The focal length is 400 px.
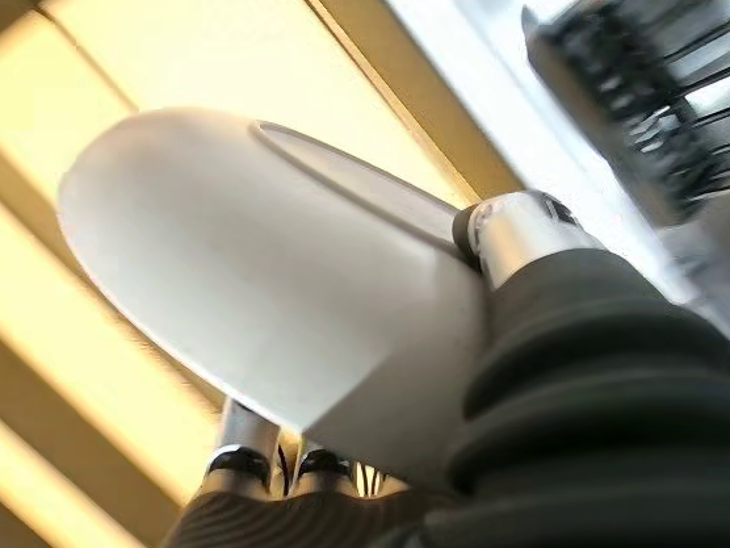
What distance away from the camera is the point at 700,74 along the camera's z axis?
1.096 ft

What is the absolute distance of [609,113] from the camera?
34.2 cm

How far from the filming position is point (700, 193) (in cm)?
35.1

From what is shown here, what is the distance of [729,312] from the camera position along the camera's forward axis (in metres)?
0.406

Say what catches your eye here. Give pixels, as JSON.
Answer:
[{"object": "plate", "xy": [259, 258]}]

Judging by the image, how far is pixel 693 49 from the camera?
327 mm
